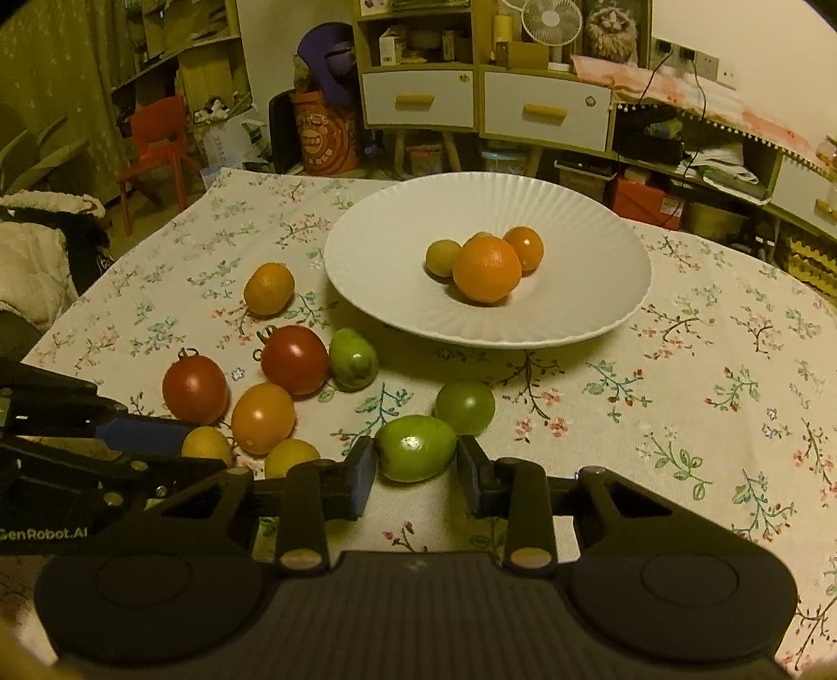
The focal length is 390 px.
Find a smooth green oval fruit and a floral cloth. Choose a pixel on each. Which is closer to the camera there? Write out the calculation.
Smooth green oval fruit: at (417, 447), depth ≈ 14.3 cm
Floral cloth: at (707, 400), depth ≈ 17.4 cm
Comparison: 14.3 < 17.4
Closer: smooth green oval fruit
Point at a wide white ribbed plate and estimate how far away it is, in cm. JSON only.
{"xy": [591, 279], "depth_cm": 22.8}
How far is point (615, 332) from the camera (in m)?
0.221
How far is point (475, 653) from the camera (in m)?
0.036
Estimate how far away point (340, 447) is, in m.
0.183
